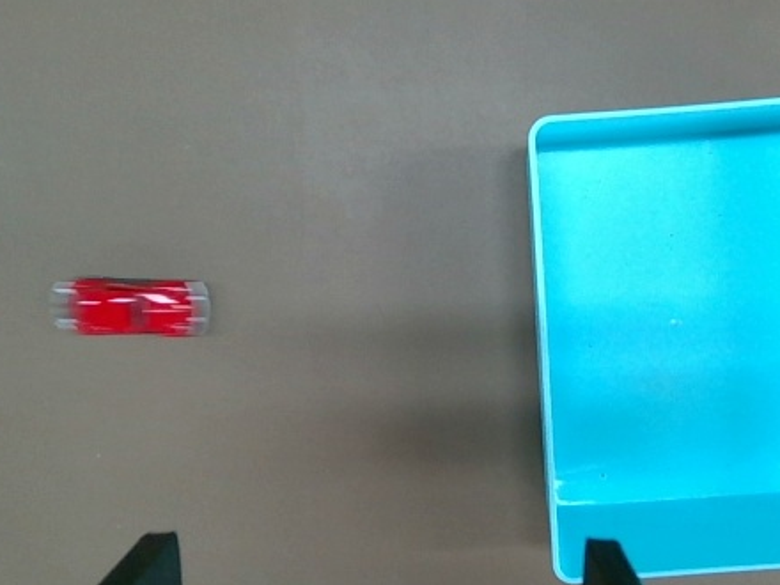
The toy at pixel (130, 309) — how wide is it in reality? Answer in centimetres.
4.5 centimetres
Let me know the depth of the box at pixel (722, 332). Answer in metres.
0.549 metres
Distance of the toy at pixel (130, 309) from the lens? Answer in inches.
21.7 inches
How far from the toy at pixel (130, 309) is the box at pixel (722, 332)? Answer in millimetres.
477 millimetres
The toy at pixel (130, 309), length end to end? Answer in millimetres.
130 millimetres
